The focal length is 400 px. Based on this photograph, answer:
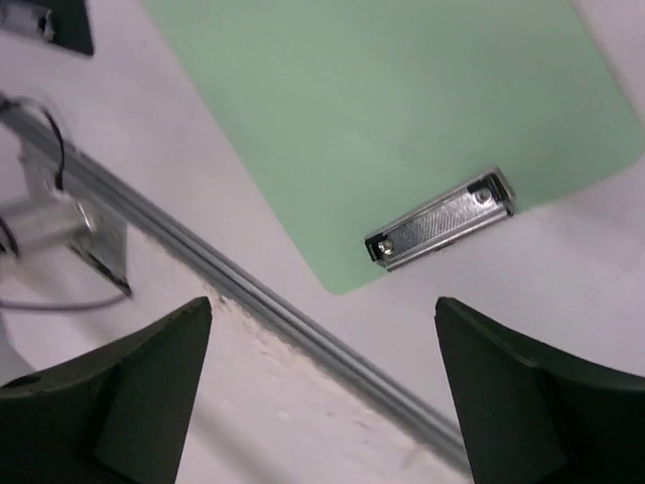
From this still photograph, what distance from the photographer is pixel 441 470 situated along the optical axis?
0.312m

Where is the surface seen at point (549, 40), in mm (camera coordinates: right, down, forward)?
(106, -97, 187)

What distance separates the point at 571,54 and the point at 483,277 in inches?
4.92

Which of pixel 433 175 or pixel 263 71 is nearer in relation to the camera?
pixel 433 175

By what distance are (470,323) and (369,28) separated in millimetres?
186

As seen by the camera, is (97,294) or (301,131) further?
(97,294)

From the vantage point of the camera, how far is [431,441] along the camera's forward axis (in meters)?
0.307

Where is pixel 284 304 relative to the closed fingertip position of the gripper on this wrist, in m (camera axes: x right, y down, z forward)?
(-0.034, 0.027, 0.189)

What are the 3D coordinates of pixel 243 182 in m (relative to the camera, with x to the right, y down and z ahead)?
(-0.067, -0.050, 0.315)

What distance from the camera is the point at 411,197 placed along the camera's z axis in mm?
248

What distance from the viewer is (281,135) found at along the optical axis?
0.924 feet

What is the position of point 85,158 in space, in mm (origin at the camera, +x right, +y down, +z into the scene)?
(-259, -92, 420)

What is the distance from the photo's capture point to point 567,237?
0.210 m

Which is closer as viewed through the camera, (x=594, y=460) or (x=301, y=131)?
(x=594, y=460)

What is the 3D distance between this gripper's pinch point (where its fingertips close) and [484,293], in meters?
0.138

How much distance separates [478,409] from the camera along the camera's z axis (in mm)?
108

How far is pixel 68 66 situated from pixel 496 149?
0.401m

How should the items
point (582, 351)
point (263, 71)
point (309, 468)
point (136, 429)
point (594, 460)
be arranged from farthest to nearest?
point (309, 468) > point (263, 71) > point (582, 351) > point (136, 429) > point (594, 460)

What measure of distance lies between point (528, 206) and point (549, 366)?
6.20 inches

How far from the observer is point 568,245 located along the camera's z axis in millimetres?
211

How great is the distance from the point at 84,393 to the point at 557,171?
219 millimetres

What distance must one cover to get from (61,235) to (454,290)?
1.366ft

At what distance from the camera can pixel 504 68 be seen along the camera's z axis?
0.655 ft

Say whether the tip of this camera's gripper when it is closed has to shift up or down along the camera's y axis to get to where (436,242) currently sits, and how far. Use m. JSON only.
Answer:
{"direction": "up", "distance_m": 0.025}

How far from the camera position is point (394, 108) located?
0.235 metres

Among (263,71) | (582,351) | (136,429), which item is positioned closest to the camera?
(136,429)

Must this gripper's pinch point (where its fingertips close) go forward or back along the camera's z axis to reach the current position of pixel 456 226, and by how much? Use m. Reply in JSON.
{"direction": "forward", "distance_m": 0.091}
